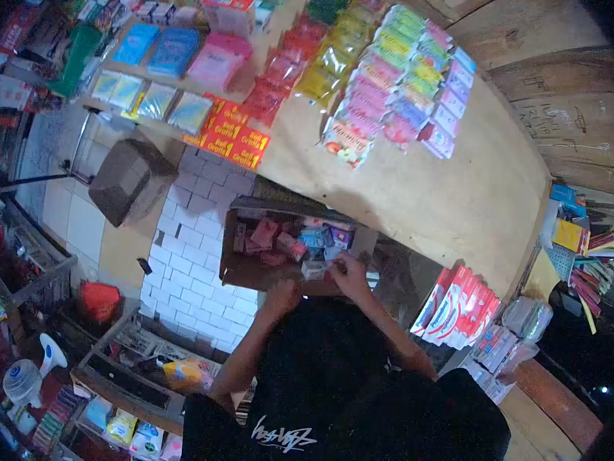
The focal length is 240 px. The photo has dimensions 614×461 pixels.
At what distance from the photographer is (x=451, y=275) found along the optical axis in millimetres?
614

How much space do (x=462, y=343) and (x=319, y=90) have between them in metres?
0.842

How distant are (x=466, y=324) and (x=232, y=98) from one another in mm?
899

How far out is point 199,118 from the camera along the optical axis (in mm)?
397

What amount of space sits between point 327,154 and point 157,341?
4.643ft

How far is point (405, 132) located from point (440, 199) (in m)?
0.210

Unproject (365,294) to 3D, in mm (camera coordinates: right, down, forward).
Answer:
(129, 140, 493)

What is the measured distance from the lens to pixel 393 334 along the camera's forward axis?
43.0 cm

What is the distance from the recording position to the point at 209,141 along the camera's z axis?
1.406 feet

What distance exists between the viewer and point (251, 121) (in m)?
0.429

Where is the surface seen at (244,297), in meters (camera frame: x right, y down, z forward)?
(-0.386, 0.419, 1.394)

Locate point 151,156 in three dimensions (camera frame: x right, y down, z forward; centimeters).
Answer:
(-86.0, -41.2, 105.4)

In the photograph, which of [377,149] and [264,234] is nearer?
[377,149]

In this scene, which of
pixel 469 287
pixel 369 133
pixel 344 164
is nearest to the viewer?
pixel 369 133

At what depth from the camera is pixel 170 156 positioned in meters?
1.112

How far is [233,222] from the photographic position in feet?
2.421

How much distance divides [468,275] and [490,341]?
0.472 metres

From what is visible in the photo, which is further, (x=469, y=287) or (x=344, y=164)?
(x=469, y=287)

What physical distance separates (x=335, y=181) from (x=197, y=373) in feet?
3.937

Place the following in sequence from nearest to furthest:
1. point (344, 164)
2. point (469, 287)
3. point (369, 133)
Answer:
point (369, 133) → point (344, 164) → point (469, 287)

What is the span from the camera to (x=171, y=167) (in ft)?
3.708

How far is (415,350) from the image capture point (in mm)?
396
